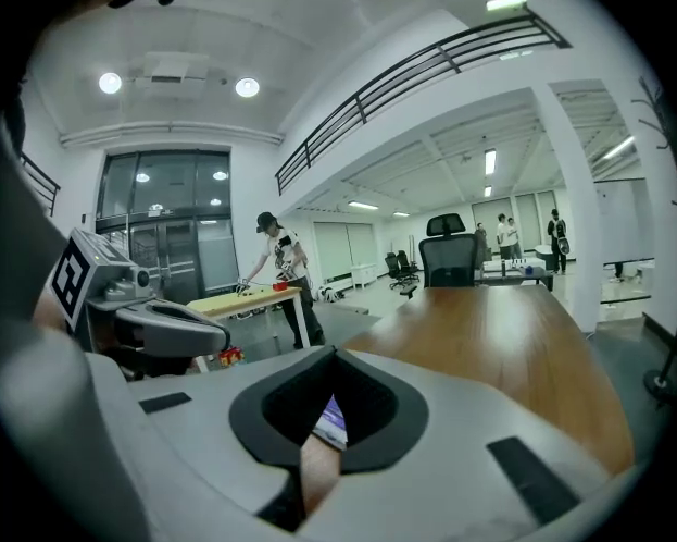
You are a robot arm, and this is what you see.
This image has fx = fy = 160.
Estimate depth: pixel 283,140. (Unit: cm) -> 391.7 cm
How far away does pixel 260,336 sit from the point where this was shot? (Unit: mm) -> 2495 mm
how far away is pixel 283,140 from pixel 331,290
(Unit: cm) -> 471.5 cm
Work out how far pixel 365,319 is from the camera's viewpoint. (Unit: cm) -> 281.2 cm
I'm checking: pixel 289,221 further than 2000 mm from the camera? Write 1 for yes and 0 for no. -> 1
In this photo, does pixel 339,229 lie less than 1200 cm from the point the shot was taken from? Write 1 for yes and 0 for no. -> 1
